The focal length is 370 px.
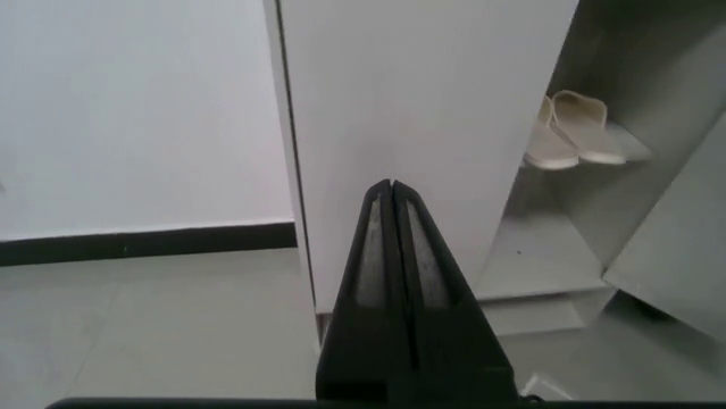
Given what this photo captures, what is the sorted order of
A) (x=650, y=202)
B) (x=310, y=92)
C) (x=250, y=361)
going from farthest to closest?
(x=250, y=361) > (x=650, y=202) > (x=310, y=92)

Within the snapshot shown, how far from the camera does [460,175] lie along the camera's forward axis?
34.7 cm

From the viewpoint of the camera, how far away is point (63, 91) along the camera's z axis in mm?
489

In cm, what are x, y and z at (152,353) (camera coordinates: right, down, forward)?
(-32.1, 22.8, 55.6)

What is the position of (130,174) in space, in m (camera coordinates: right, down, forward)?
(-0.367, -0.047, 0.579)

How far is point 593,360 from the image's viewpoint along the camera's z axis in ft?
1.864

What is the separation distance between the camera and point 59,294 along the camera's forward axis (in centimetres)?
62.5

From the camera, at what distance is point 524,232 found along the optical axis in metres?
0.589

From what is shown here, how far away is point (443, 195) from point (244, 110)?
1.079ft

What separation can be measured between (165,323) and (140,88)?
363 mm

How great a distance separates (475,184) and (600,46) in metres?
0.348

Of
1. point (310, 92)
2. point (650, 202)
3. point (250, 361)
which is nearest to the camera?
point (310, 92)

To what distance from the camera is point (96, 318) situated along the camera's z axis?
0.595 m

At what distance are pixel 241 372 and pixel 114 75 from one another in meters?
0.446

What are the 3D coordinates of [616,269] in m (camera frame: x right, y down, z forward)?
(0.340, 0.088, 0.494)

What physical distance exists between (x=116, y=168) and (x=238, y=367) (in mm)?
358

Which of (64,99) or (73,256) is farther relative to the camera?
(73,256)

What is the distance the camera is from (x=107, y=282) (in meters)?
0.642

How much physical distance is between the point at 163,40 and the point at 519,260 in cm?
56.9

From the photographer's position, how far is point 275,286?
0.644 metres

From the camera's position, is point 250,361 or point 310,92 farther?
point 250,361

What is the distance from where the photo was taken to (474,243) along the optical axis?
0.413m

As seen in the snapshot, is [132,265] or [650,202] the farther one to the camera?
[132,265]
